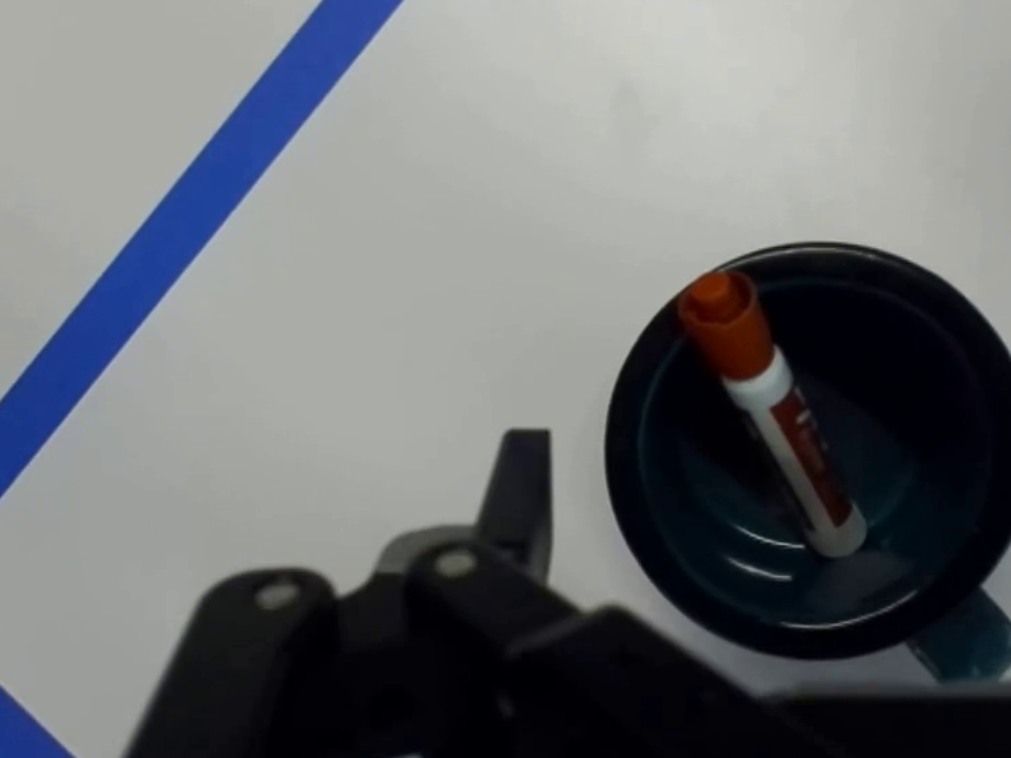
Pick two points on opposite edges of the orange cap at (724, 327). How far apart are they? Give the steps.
Actual size ≈ 1.7 cm
Endpoints: (691, 339), (763, 314)
Size in pixels = √((763 - 691)² + (339 - 314)²) = 76 px
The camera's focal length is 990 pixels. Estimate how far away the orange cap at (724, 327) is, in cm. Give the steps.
Depth = focal length × actual size / size in pixels = 990 × 1.7 / 76 = 22.1 cm
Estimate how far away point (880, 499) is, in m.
0.32
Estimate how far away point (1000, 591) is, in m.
0.32
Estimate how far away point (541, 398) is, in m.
0.34
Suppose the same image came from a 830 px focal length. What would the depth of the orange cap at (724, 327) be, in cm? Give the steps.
Depth = focal length × actual size / size in pixels = 830 × 1.7 / 76 = 18.6 cm
